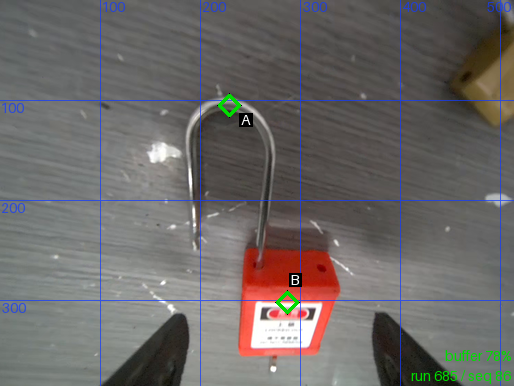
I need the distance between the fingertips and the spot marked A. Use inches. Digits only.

3.2

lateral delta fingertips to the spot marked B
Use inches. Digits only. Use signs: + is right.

0.2

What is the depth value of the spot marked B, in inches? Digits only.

3.6

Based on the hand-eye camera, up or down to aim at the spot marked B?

up

